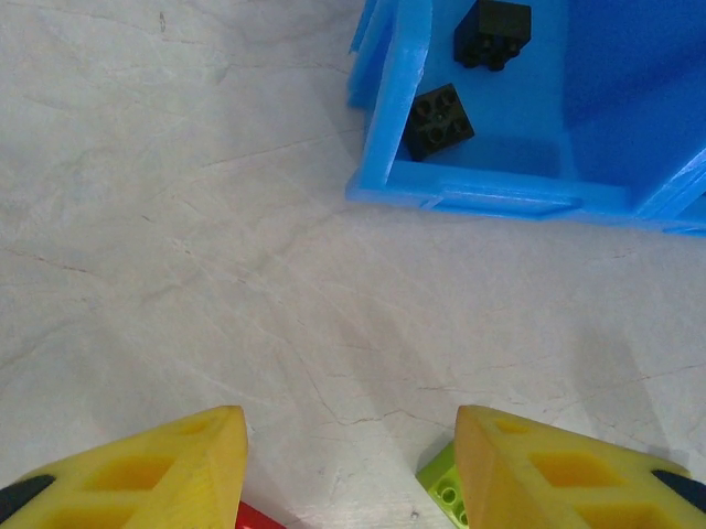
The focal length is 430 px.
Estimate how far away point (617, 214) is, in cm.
21.5
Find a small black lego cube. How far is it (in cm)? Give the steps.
Pixel: (491, 35)
Opposite edges: (456, 30), (528, 40)
Span in pixels = sqrt((528 - 456)^2 + (40 - 30)^2) = 73 px
Real span: about 4.1 cm
Depth = focal length * real span / span in pixels = 430 * 4.1 / 73 = 24.2 cm
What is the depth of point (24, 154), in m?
0.218
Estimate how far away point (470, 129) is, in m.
0.238
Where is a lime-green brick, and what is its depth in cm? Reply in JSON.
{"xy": [439, 479], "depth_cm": 22.9}
